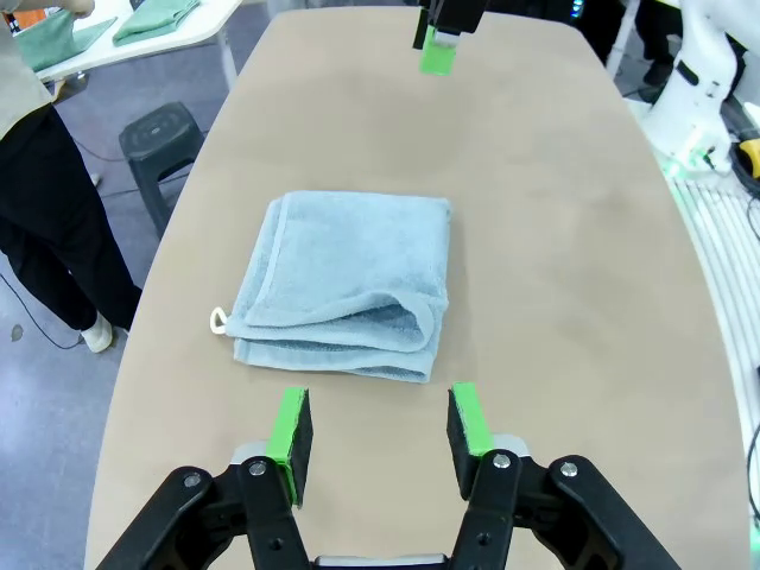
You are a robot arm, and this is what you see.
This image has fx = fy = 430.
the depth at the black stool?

About 1.245 m

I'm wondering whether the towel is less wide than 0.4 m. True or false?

True

